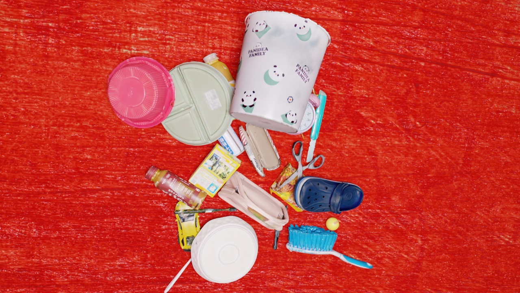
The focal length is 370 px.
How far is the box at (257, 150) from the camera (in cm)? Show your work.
Opposite edges: (247, 123), (270, 170)
Physical span ≈ 15.0 cm
Apparent span = √((270 − 247)² + (170 − 123)²) = 52 px
Distance from the camera = focal length × physical span / apparent span = 370 × 15.0 / 52 = 106.7 cm
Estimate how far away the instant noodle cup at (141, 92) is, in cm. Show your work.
Opposite edges: (141, 56), (141, 128)
Physical span ≈ 18.9 cm
Apparent span = 128 − 56 = 72 px
Distance from the camera = focal length × physical span / apparent span = 370 × 18.9 / 72 = 97.1 cm
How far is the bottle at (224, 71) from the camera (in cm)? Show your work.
Opposite edges: (203, 57), (234, 88)
Physical span ≈ 12.3 cm
Apparent span = √((234 − 203)² + (88 − 57)²) = 44 px
Distance from the camera = focal length × physical span / apparent span = 370 × 12.3 / 44 = 103.4 cm
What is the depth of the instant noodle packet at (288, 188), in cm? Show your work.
Opposite edges: (270, 186), (303, 210)
Physical span ≈ 12.2 cm
Apparent span = √((303 − 270)² + (210 − 186)²) = 41 px
Distance from the camera = focal length × physical span / apparent span = 370 × 12.2 / 41 = 110.1 cm
